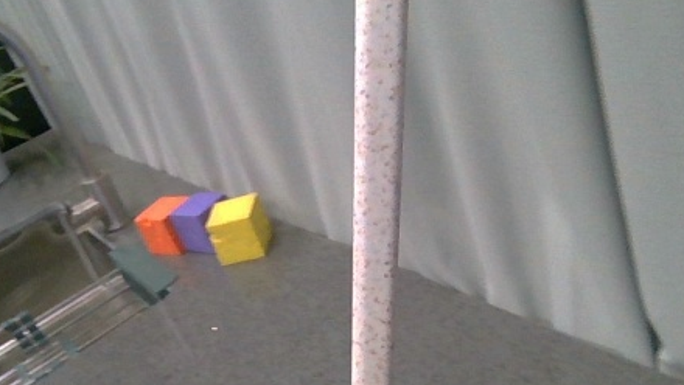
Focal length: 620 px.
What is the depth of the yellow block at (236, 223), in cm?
80.0
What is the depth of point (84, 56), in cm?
118.1
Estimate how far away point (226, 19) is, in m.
0.68
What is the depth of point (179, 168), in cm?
109.7
